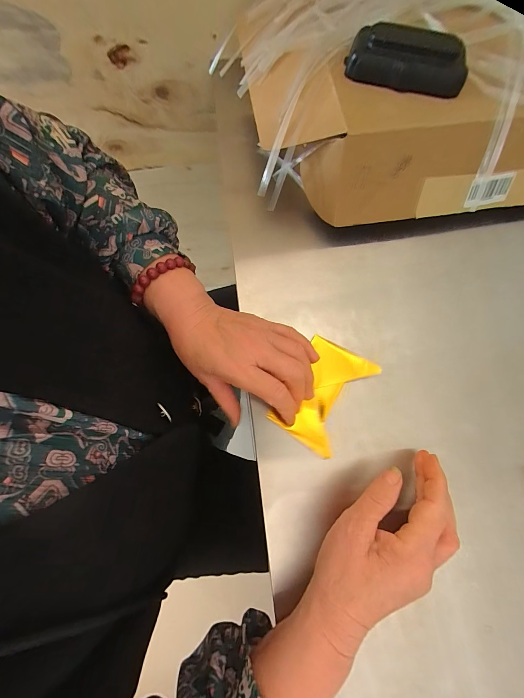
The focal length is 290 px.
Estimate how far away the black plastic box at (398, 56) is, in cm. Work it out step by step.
Endpoints: (349, 50), (468, 73)
Real span ≈ 11.4 cm
Span in the image = √((468 - 349)² + (73 - 50)²) = 121 px
Distance from the camera = focal length × real span / span in the image = 290 × 11.4 / 121 = 27.3 cm
